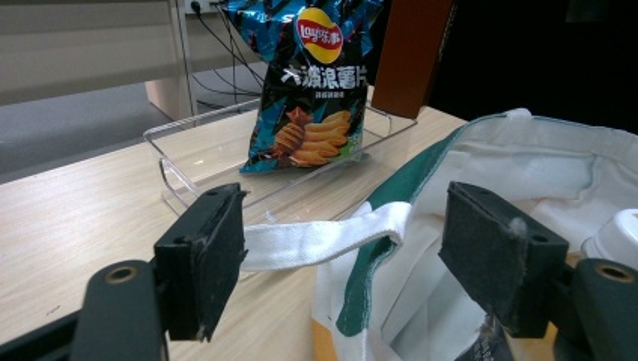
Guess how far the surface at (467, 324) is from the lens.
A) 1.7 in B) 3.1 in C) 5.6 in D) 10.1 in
D
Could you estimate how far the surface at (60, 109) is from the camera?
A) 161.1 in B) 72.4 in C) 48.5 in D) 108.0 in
B
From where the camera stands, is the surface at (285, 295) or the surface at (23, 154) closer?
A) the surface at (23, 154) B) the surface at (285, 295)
B
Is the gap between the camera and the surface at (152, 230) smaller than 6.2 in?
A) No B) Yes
A
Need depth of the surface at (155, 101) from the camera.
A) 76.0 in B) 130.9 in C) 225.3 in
A
